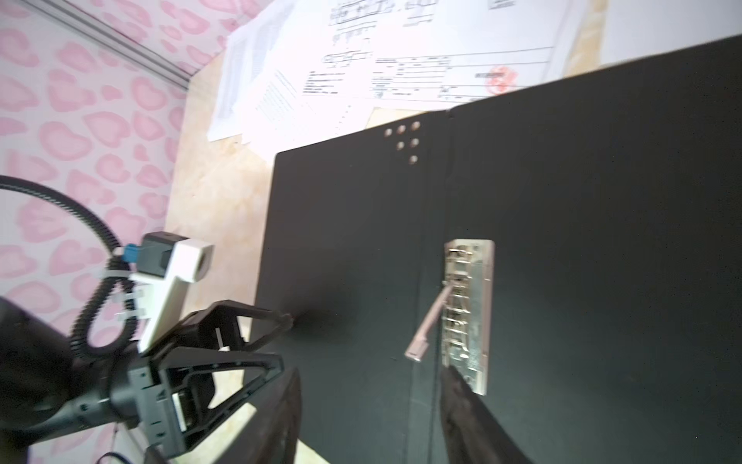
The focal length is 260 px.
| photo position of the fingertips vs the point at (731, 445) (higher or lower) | higher |
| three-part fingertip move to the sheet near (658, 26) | 17.3 cm right, then 12.1 cm up, then 12.5 cm forward |
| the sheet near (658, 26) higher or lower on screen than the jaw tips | higher |
